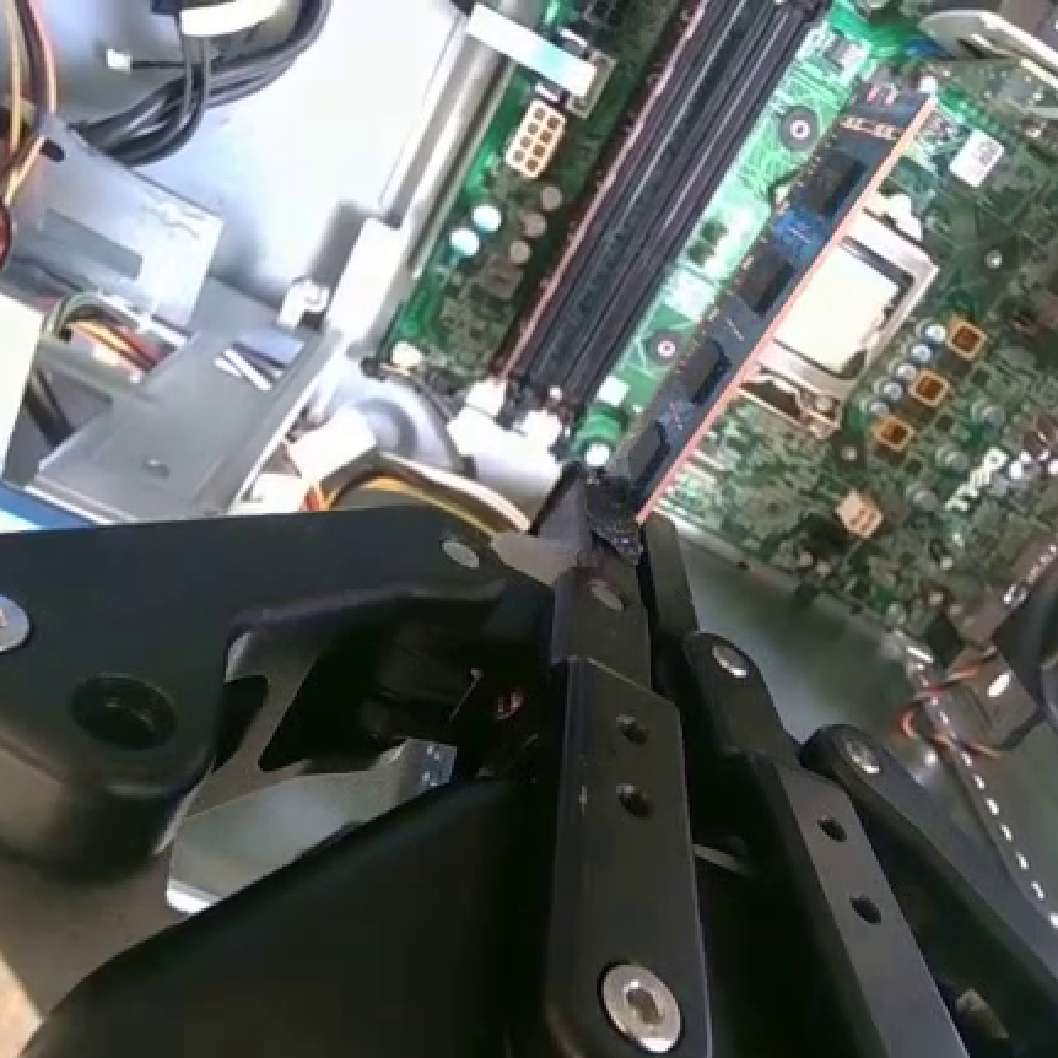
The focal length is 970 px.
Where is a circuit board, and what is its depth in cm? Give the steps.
Location: (519, 197)
Edge pixels: (474, 153), (577, 205)
Span in pixels = sqrt((577 - 474)**2 + (205 - 153)**2) = 115 px
Actual span ~ 3.4 cm
Distance from the camera = focal length * actual span / span in pixels = 970 * 3.4 / 115 = 28.7 cm
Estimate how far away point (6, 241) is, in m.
0.237
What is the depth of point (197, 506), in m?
0.204
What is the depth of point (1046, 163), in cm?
29.1
